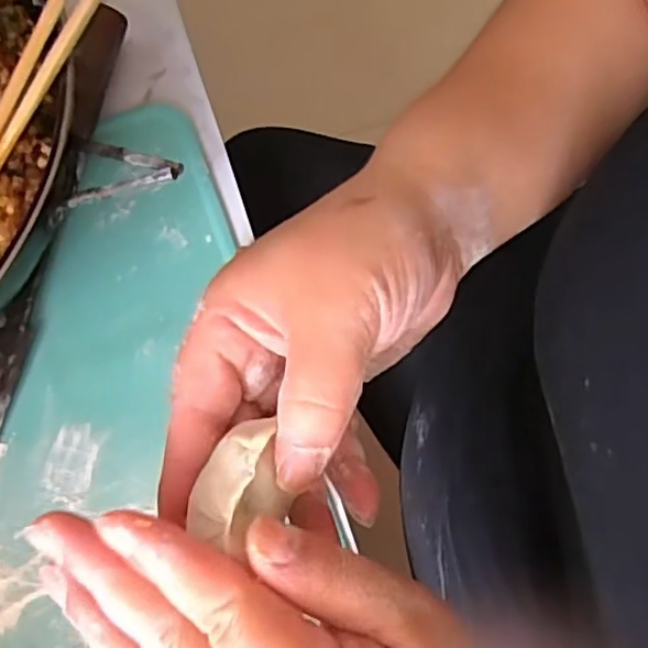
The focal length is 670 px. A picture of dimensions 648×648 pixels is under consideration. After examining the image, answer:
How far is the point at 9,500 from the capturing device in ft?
1.285

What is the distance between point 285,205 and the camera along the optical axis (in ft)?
1.831

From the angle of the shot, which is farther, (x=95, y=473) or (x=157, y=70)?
(x=157, y=70)

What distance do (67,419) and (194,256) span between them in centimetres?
12.6

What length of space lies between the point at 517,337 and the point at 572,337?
0.125m

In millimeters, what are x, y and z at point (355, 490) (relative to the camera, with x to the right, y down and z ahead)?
(10, 53, 215)

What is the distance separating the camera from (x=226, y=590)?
0.170 m

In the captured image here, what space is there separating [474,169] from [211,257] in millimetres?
234

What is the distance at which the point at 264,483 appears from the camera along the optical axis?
7.68 inches

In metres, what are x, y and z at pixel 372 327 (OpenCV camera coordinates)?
(0.014, 0.001, 0.193)

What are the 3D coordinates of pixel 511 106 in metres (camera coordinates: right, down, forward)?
(0.072, -0.084, 0.255)

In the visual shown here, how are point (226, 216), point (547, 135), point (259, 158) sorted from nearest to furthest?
point (547, 135), point (226, 216), point (259, 158)

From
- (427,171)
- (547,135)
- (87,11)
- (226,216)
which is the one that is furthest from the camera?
(226,216)

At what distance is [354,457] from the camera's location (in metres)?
0.224

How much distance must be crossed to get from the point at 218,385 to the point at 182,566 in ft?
0.178

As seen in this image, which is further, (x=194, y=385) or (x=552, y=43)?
(x=552, y=43)

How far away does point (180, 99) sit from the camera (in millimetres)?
464

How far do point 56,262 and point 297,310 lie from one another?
29.6cm

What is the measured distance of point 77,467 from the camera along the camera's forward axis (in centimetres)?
39.6

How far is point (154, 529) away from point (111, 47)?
1.300ft

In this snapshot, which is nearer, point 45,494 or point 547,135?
point 547,135

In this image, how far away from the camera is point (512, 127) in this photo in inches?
9.88

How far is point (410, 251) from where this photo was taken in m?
0.202
